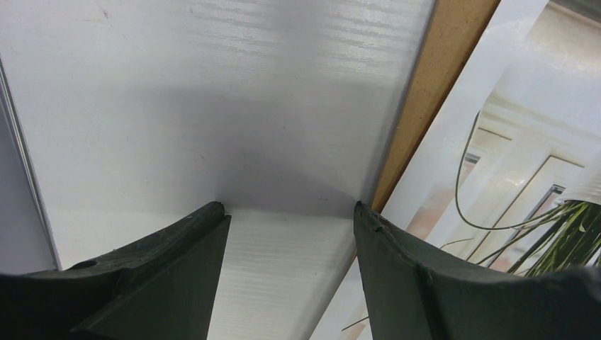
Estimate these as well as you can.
How far forward is the brown backing board near column 462, row 17, measured from the fingertips along where the gripper points?
3.3cm
Lateral offset direction of the brown backing board near column 462, row 17 relative to the TCP: left or right?
right
